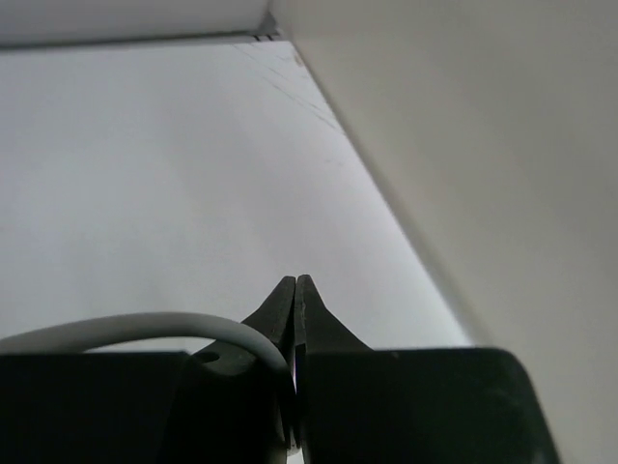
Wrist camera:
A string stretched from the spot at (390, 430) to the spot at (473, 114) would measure 0.527 metres.
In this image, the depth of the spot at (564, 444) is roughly 0.527 metres.
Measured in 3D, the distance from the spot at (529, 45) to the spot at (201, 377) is 0.495 metres.
